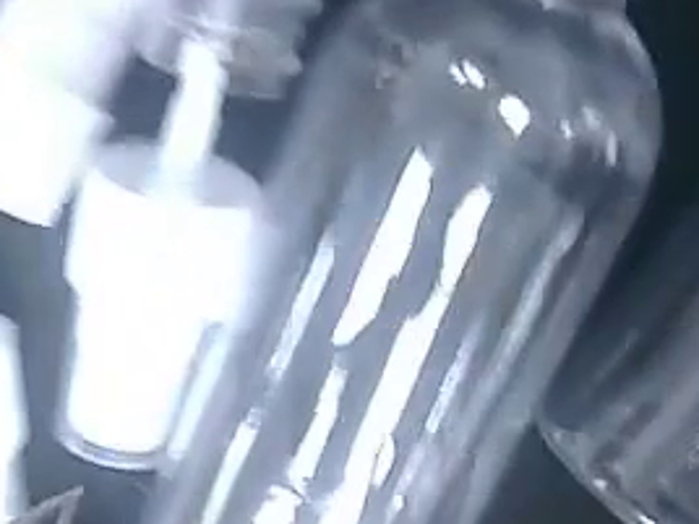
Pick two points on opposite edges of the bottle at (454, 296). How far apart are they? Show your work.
Real size ≈ 4.2 cm
Edge pixels: (266, 202), (562, 350)
Size in the image = √((562 − 266)² + (350 − 202)²) = 331 px
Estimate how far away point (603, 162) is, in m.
0.138
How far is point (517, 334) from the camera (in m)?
0.145
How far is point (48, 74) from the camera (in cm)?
14.7
